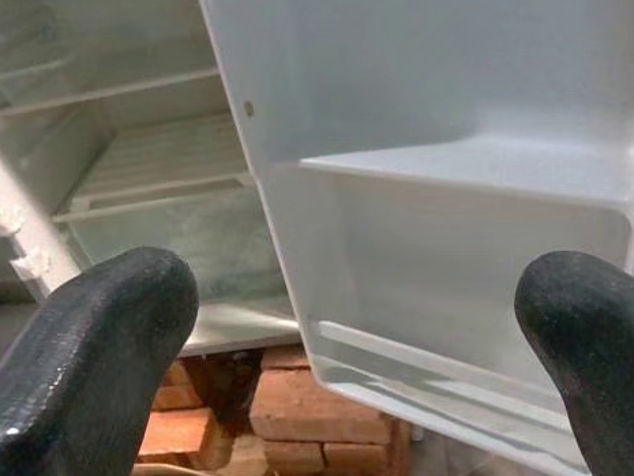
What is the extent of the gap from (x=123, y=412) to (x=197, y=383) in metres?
0.946

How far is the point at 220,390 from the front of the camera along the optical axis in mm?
1034

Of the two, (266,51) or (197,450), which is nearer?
(266,51)

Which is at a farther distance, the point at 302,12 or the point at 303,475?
the point at 303,475

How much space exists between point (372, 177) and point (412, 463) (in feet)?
1.932

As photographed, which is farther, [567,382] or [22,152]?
[22,152]

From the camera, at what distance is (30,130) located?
80.7 cm

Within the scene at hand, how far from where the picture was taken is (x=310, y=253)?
1.953 feet

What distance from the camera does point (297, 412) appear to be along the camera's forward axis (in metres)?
0.809

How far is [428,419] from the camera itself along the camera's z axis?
627 millimetres

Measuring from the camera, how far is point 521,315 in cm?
10.1

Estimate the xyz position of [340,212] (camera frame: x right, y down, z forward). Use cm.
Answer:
(2.3, -2.6, 57.6)

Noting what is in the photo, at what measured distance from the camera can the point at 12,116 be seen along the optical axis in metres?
0.770

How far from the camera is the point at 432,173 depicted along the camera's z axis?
1.469ft

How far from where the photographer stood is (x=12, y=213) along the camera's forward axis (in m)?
0.754

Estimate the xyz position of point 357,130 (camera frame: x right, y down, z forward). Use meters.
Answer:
(0.036, -0.097, 0.509)

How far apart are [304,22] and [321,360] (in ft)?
1.307

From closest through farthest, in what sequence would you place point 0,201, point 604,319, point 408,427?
point 604,319
point 0,201
point 408,427

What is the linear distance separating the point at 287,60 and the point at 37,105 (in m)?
0.416

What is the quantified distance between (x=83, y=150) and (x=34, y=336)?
3.110 feet

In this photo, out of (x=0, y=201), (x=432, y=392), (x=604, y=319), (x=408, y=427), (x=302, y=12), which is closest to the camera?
(x=604, y=319)

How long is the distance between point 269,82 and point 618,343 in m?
0.452

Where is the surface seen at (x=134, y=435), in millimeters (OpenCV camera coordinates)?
(-27, 29, 81)
